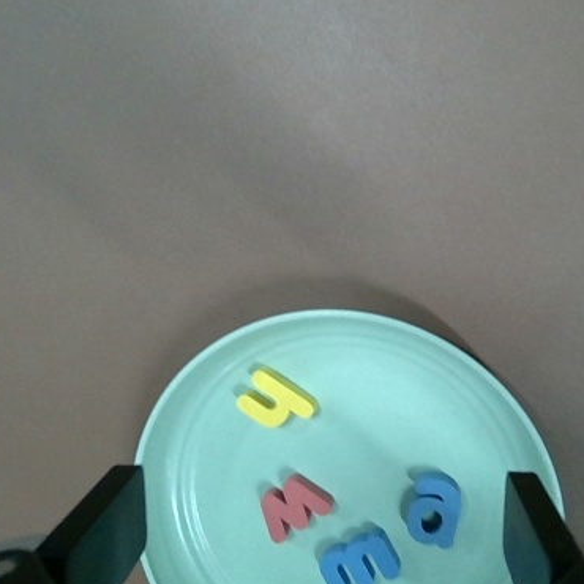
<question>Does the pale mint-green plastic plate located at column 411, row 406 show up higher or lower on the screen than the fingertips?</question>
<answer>higher</answer>
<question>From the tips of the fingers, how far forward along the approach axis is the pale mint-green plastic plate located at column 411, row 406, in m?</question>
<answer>0.125m</answer>
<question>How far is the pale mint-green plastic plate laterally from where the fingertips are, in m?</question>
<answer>right by 0.032m</answer>
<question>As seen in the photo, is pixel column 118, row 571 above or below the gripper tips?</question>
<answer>below</answer>
